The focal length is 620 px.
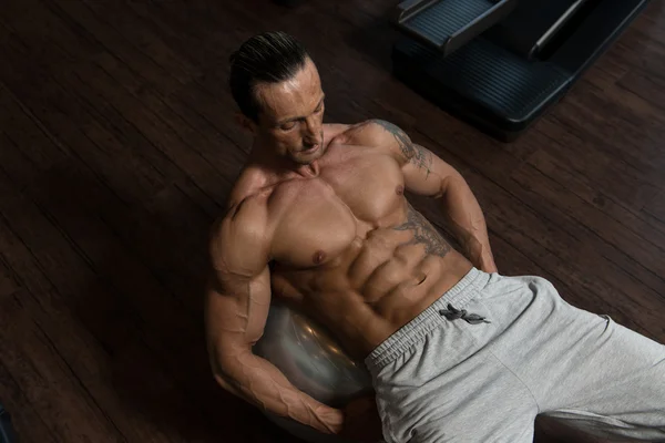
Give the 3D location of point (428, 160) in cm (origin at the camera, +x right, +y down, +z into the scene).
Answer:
(18, -12, 116)

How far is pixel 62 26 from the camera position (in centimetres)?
225

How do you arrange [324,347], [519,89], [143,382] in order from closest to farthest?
[324,347] → [143,382] → [519,89]

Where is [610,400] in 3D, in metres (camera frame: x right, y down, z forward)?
(0.44, 0.28, 0.98)

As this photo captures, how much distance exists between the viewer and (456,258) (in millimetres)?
1118

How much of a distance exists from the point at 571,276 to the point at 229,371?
36.3 inches

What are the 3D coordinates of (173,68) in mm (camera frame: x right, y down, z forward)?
(-537, -519, 2084)

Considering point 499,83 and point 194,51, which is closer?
point 499,83

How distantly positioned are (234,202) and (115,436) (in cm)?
69

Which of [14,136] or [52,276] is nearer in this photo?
[52,276]

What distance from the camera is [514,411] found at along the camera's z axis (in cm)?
95

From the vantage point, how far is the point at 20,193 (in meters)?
1.77

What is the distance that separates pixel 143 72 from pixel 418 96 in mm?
924

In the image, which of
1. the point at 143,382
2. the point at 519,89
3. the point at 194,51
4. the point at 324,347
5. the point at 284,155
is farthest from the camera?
the point at 194,51

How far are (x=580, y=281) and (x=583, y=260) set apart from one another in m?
0.06

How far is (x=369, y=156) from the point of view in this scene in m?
1.05

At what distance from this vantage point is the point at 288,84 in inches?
33.4

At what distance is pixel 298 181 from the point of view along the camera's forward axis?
1.00 meters

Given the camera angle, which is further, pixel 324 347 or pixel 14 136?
pixel 14 136

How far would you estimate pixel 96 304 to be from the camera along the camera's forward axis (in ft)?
5.08

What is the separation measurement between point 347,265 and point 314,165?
176 mm

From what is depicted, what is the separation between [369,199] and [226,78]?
1.19m

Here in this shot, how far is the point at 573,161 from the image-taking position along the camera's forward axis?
1760mm
